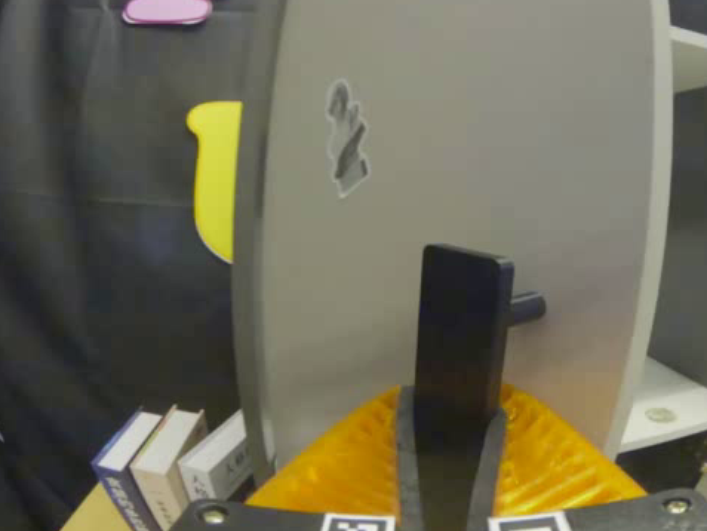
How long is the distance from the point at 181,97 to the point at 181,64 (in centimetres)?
4.6

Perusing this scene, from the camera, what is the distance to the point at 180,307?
0.59 meters

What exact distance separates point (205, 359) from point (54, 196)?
314 millimetres

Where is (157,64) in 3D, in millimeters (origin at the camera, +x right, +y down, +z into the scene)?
(-255, -262, 505)

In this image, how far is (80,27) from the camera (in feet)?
1.60

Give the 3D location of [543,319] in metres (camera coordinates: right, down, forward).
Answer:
(0.055, 0.020, 0.134)

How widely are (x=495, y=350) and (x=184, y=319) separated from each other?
0.55 m

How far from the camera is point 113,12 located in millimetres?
485

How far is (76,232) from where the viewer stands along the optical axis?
0.56 meters

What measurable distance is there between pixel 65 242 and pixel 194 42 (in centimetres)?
34.3

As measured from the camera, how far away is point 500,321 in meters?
0.11

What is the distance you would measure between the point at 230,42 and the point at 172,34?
0.08m

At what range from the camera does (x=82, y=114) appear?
520 mm

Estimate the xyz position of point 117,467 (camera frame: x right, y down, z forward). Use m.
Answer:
(-0.152, 0.153, 0.247)

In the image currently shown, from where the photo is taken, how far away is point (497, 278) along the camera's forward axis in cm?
11.2

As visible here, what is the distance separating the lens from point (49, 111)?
1.679 feet

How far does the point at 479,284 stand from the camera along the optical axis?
0.381 ft

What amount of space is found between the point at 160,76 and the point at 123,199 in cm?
17.9
